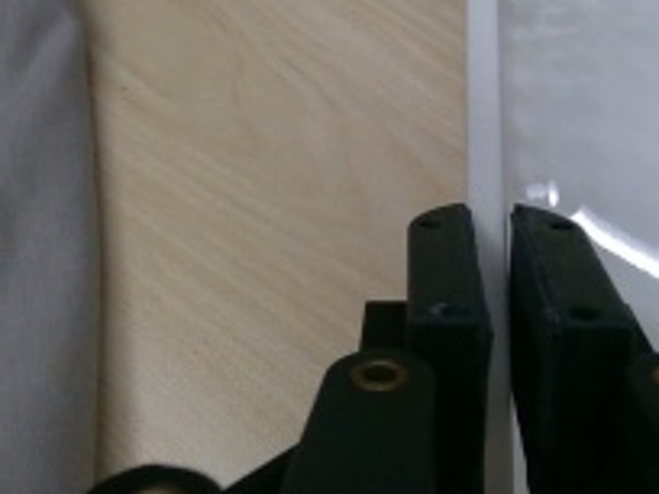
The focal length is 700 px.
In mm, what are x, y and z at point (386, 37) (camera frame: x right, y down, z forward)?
(17, -62, 204)

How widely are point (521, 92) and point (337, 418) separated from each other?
0.15 metres

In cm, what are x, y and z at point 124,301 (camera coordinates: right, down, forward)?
(-5.1, 1.4, 18.9)

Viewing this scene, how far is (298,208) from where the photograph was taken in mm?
190

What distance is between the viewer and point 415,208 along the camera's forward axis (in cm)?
18.4

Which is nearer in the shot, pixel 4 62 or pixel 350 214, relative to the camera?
pixel 350 214

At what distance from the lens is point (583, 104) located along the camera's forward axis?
184mm

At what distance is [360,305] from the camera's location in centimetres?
17.8

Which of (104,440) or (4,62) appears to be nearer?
(104,440)

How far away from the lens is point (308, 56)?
20.6 centimetres

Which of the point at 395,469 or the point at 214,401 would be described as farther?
the point at 214,401

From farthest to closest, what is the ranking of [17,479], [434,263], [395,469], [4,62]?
[4,62] > [17,479] > [434,263] > [395,469]

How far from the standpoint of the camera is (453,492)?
0.249 ft

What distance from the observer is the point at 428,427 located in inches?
2.46

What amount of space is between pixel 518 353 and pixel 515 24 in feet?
0.46

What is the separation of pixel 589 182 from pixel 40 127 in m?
0.15

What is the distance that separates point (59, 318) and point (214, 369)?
0.04 meters

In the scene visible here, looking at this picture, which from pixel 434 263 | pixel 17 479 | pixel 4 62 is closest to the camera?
pixel 434 263

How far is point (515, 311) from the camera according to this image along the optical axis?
0.284 ft

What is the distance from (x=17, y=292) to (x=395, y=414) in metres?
0.14

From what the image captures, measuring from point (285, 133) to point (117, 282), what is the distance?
59 millimetres

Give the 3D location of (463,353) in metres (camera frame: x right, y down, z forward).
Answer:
(0.014, 0.011, 0.073)

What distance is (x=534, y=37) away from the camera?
0.637ft
